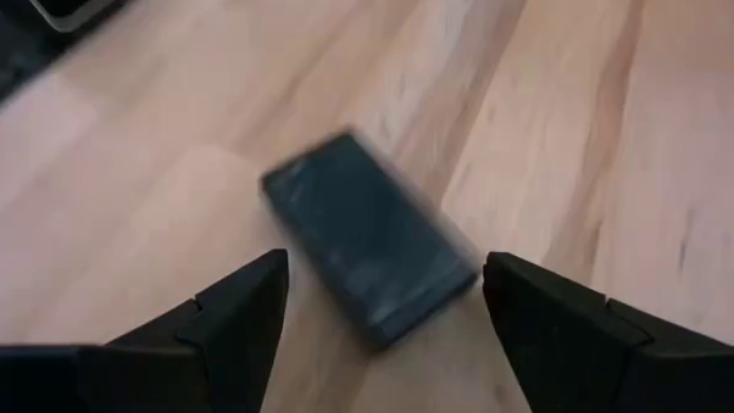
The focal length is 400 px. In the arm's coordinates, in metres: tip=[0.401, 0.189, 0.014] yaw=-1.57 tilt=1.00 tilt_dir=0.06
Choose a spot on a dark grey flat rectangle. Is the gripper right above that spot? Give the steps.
Dark grey flat rectangle: at (368, 266)
Going straight down, the gripper lands at: (384, 264)
Offset right in the picture ≈ -0.005 m
Offset up in the picture ≈ -0.005 m
Picture right, in the arm's axes = (cos(yaw), sin(yaw)) = (cos(-1.57), sin(-1.57)) = (0.001, -1.000)
Picture up, in the arm's axes = (-sin(yaw), cos(yaw)) = (1.000, 0.001)
Move = offset right × picture right + offset up × picture up = -0.005 × (0.001, -1.000) + (-0.005) × (1.000, 0.001) = (-0.005, 0.005) m
Target = tip + move = (0.401, 0.189) + (-0.005, 0.005) = (0.396, 0.194) m
Length of the move = √((-0.005)² + 0.005²) = 0.007 m
Lined up (within 0.02 m)? 0.007 < 0.02, so yes
